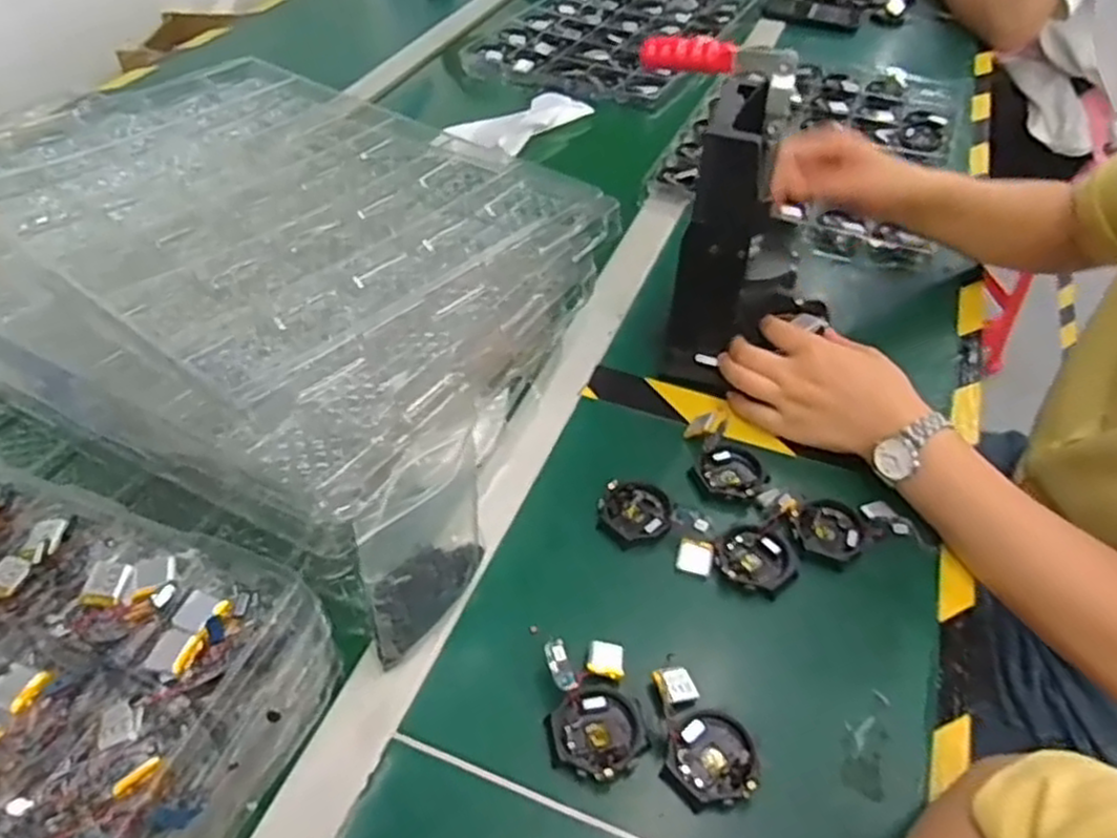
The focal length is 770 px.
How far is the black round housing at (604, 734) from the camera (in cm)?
43.2
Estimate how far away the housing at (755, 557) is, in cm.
51.6
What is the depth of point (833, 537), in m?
0.532
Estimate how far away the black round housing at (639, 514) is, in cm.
54.2
